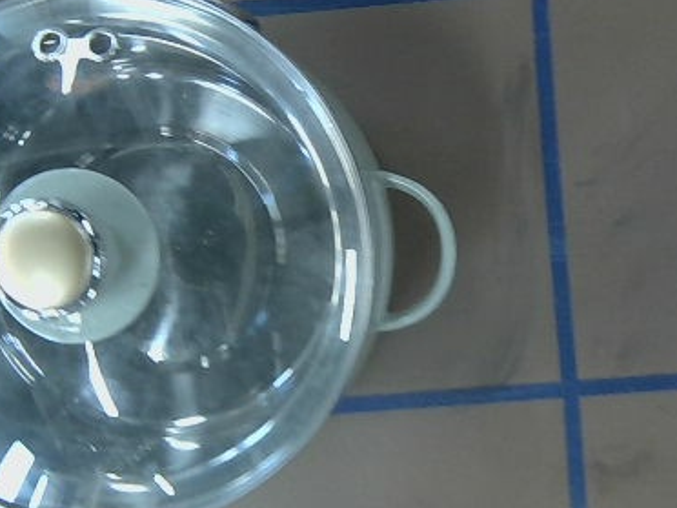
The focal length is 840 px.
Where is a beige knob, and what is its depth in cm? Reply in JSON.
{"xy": [42, 254], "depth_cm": 32.4}
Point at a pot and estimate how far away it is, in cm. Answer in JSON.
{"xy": [111, 224], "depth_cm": 34.8}
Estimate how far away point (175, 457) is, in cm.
38.2
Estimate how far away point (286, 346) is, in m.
0.388
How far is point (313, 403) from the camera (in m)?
0.375
